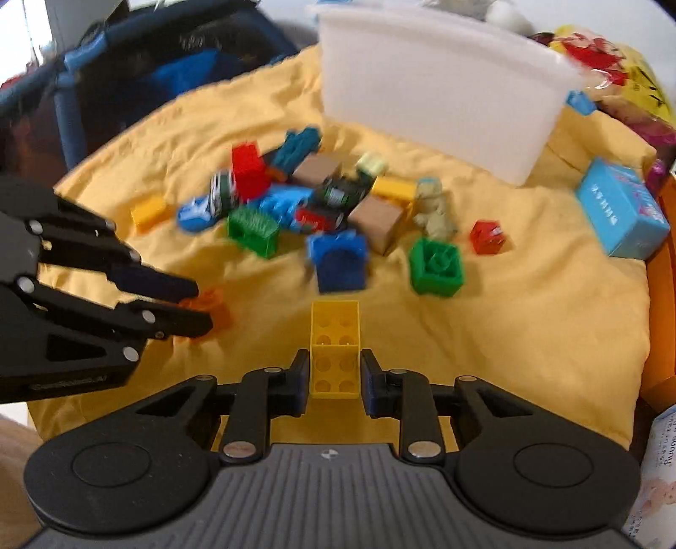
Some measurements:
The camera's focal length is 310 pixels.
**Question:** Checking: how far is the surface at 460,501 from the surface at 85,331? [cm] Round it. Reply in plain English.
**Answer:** The estimated distance from the surface at 85,331 to the surface at 460,501 is 14 cm.

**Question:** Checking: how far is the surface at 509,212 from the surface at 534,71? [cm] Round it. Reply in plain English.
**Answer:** The estimated distance from the surface at 534,71 to the surface at 509,212 is 13 cm.

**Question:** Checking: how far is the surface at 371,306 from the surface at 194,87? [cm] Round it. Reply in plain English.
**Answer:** The estimated distance from the surface at 194,87 to the surface at 371,306 is 65 cm.

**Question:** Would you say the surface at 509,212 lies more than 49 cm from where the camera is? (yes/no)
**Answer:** no

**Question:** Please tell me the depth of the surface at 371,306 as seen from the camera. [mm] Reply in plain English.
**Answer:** The surface at 371,306 has a depth from the camera of 198 mm.

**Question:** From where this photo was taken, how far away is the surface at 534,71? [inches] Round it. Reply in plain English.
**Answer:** The surface at 534,71 is at a depth of 7 in.

